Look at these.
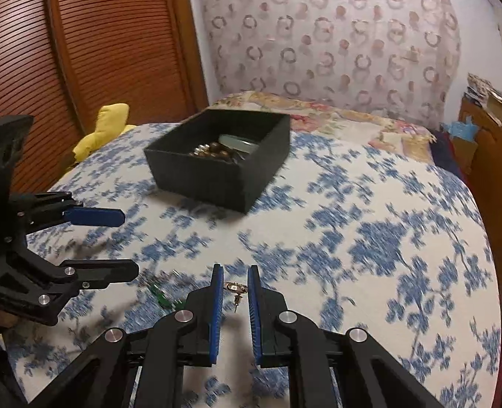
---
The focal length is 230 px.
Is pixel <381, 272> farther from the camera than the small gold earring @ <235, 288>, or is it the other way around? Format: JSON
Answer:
{"result": "pixel <381, 272>"}
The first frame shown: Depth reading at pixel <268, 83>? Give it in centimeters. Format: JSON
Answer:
{"result_cm": 193.8}
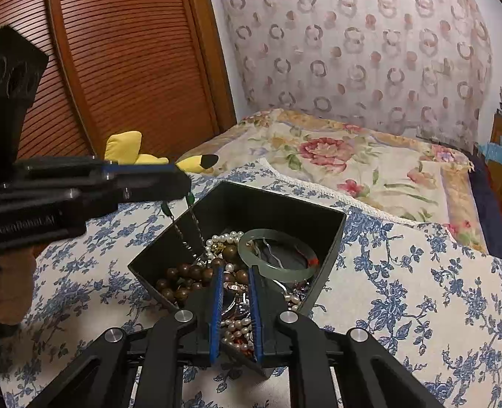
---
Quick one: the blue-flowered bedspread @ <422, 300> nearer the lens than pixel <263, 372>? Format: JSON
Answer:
{"result": false}
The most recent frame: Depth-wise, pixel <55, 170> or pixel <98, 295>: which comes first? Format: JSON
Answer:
{"result": "pixel <55, 170>"}
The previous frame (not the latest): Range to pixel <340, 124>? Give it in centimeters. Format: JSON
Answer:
{"result_cm": 104.9}
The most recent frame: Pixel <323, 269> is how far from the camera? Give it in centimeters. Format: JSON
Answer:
{"result_cm": 13.7}
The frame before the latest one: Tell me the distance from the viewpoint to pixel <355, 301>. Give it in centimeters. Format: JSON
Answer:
{"result_cm": 14.2}
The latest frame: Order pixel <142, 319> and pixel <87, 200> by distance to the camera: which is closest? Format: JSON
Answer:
{"result": "pixel <87, 200>"}
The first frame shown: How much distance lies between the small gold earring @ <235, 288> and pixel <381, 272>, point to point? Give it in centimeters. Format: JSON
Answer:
{"result_cm": 11.8}
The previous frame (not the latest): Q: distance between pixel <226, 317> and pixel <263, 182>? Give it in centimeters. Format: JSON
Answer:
{"result_cm": 13.6}
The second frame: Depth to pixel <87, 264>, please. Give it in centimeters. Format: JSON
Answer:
{"result_cm": 24.0}
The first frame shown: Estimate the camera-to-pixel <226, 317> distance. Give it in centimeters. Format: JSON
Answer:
{"result_cm": 14.3}
